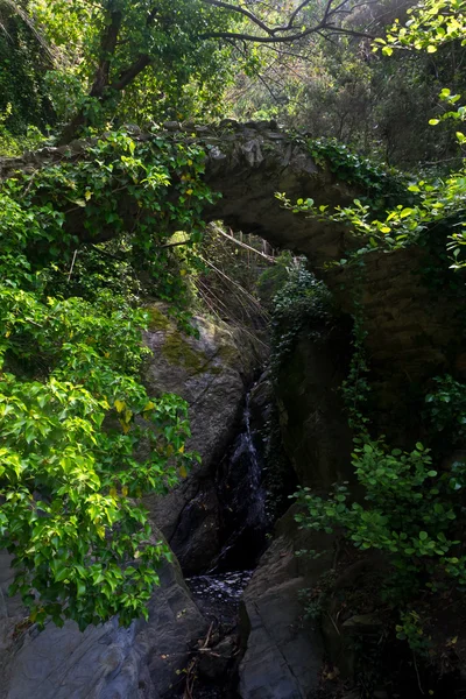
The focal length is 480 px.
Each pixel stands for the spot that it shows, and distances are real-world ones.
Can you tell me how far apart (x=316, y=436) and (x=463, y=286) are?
2.35m

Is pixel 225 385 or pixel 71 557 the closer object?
pixel 71 557

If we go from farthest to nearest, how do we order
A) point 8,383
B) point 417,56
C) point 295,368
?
point 417,56 > point 295,368 > point 8,383

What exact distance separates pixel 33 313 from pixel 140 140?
8.36ft

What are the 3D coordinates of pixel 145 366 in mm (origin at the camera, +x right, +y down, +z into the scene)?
(-1323, 254, 7258)

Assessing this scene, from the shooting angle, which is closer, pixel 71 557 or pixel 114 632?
pixel 71 557

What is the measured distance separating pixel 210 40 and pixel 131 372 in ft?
16.9

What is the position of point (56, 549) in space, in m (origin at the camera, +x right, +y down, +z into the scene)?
(-0.71, 0.81, 1.95)

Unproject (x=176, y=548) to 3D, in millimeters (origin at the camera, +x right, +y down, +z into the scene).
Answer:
(-799, 2809, 6824)

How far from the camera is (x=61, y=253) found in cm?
470

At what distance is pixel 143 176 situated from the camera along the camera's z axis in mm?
4602

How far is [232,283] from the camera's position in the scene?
9773 millimetres

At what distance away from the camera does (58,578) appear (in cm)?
192

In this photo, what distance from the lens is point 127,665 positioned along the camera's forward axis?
3971 millimetres

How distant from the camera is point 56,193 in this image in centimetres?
430

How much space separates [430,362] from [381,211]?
5.67ft

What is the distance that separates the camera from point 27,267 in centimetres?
344

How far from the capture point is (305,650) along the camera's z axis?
4266 millimetres

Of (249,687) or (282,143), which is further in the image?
(282,143)

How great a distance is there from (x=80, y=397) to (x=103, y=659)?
2.88m

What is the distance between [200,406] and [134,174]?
164 inches

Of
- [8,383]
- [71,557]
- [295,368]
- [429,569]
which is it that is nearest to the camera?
[71,557]

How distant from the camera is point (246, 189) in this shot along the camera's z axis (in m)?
5.35
